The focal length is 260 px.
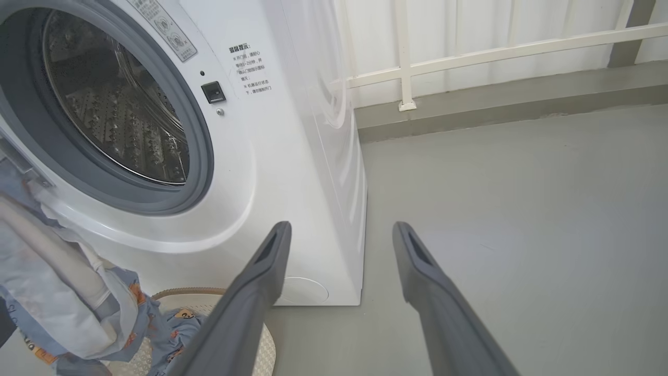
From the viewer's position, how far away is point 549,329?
1.333 ft

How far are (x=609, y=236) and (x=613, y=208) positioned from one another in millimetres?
97

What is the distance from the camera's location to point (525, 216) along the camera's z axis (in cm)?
60.2

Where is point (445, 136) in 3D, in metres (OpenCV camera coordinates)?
(0.428, -0.196, 0.980)

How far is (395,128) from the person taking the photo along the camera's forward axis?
39.63 inches

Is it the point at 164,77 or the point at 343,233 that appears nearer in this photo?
the point at 164,77

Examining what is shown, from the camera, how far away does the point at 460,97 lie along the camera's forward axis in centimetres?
104.6

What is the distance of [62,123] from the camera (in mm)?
400

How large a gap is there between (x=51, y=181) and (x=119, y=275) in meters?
0.25

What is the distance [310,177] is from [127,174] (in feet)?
1.29

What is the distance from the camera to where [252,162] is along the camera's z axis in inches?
12.54

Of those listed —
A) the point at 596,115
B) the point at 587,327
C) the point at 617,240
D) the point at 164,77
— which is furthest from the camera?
the point at 596,115

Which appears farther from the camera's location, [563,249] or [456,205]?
[456,205]

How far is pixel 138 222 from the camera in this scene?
449 millimetres

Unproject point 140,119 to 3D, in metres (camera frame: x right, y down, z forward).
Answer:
(-0.477, -0.168, 0.616)

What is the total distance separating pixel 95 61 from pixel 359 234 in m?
0.65

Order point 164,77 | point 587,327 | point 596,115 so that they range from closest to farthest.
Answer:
point 164,77 < point 587,327 < point 596,115

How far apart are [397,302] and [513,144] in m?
0.68

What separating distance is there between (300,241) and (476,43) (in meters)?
0.99

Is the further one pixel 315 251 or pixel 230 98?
pixel 315 251

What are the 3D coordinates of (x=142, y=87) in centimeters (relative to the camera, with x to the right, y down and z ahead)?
(-45.9, -24.0, 59.4)

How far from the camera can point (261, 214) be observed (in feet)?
1.21

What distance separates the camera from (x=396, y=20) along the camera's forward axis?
0.86 meters
